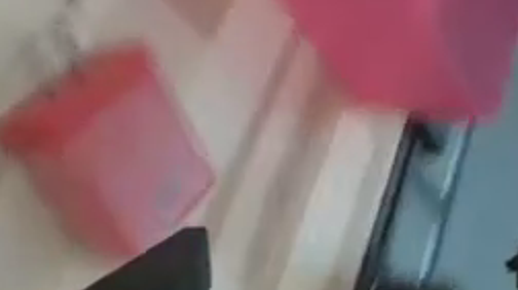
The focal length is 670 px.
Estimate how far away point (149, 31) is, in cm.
24.7
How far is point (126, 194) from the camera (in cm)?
20.8
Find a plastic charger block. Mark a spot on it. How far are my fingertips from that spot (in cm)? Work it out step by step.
Where the fingertips would meet: pixel (370, 254), depth ≈ 11.0 cm
Plastic charger block: pixel (95, 134), depth ≈ 19.8 cm
Ahead = object depth - fingertip depth = 19.8 - 11.0 = 8.8 cm
Right of the fingertips ≈ -7.4 cm
Down from the fingertips ≈ -2.0 cm
Straight-line distance = sqrt(ahead^2 + right^2 + down^2) = sqrt(8.8^2 + (-7.4)^2 + (-2.0)^2) = 11.7 cm
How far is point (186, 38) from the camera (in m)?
0.261
